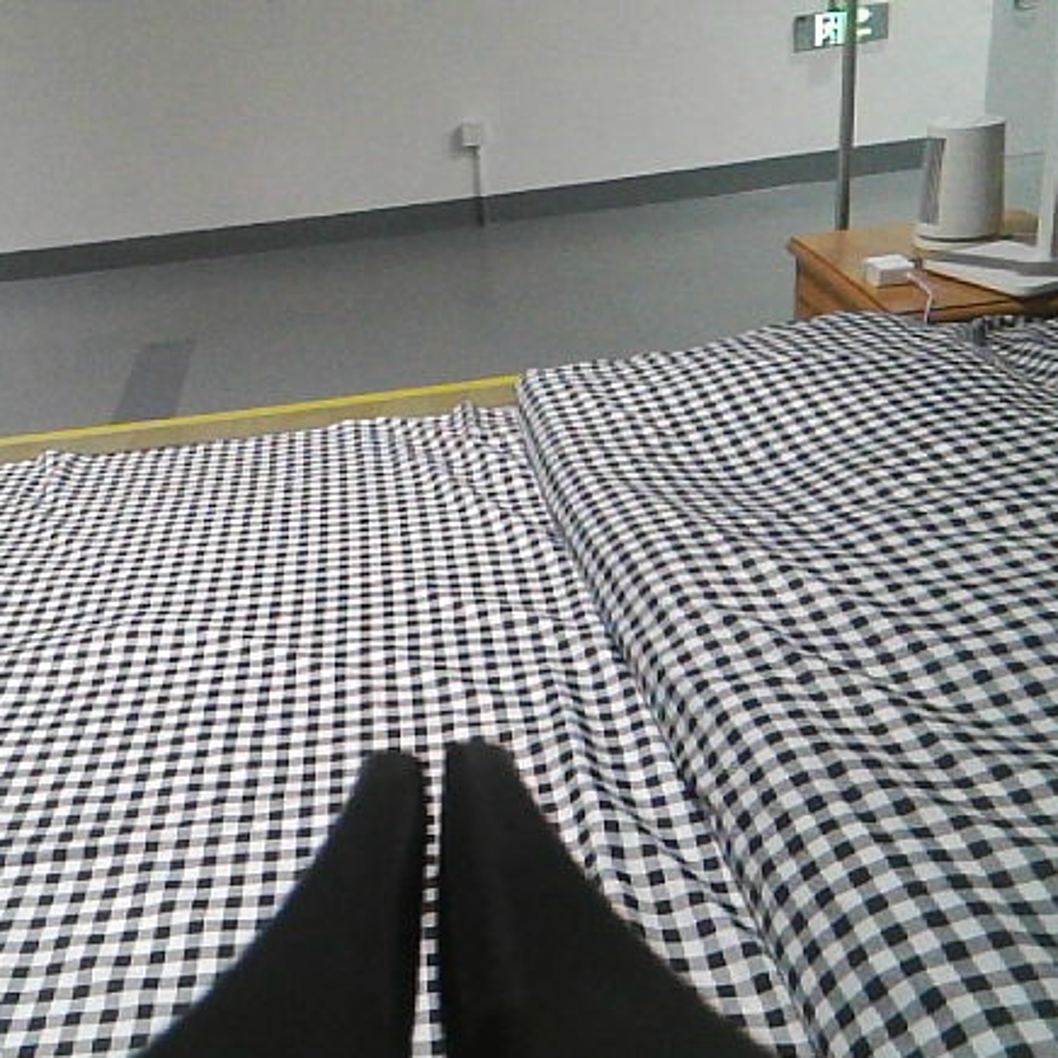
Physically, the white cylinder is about 0.18 m in length.
